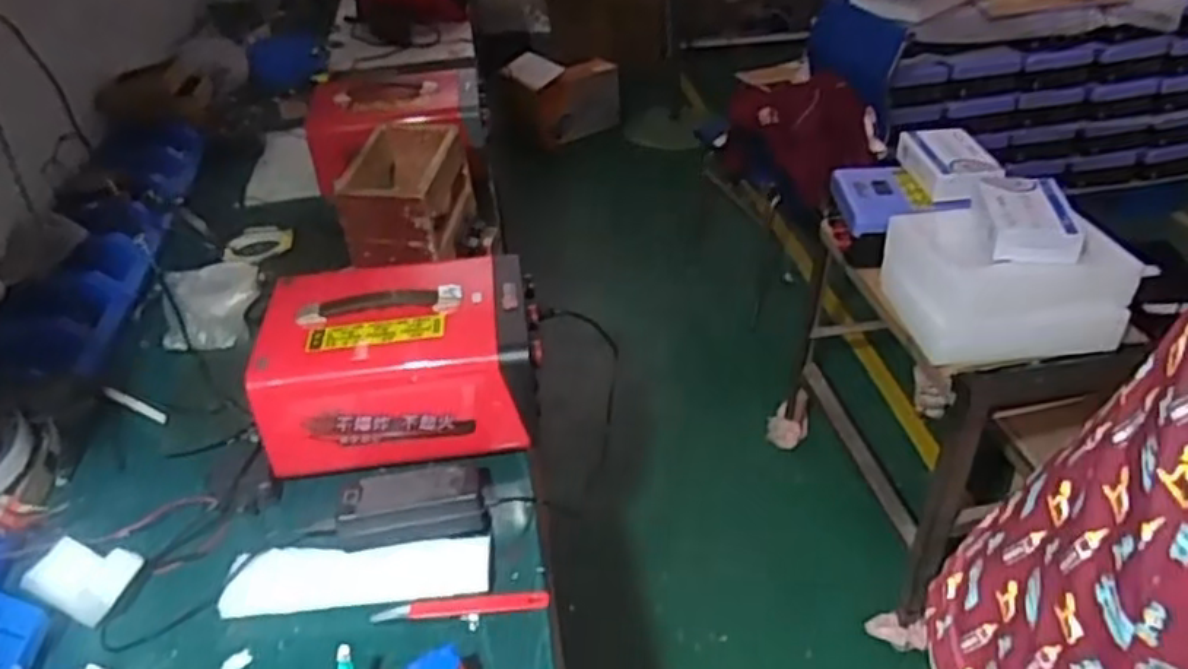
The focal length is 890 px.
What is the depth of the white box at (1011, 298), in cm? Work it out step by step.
Endpoints: (879, 277), (1142, 277)
True span ≈ 42.6 cm
Span in pixels = 1142 - 879 = 263 px
Distance = focal length * true span / span in pixels = 890 * 42.6 / 263 = 144.2 cm
